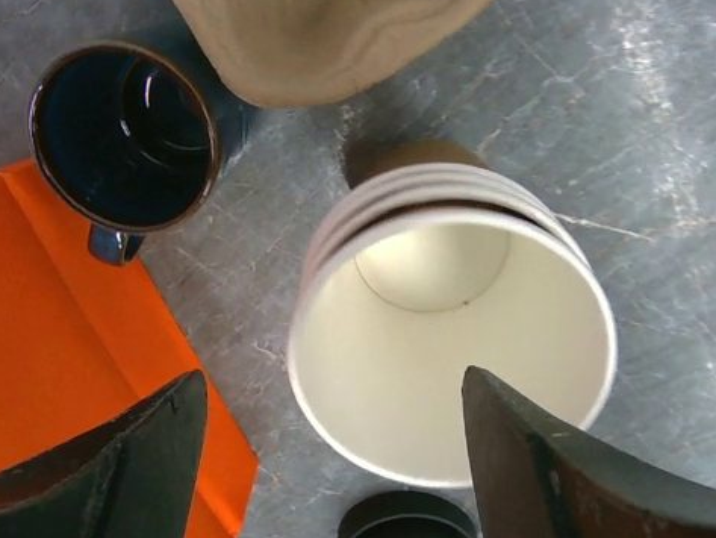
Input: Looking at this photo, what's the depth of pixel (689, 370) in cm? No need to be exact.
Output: 31
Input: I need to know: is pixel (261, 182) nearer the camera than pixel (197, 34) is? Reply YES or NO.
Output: NO
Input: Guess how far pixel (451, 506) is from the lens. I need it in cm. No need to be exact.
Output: 36
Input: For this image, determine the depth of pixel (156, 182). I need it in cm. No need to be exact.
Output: 24
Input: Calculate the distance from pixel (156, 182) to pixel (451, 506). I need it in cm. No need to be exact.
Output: 26
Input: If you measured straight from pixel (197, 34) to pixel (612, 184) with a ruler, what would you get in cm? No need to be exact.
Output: 19
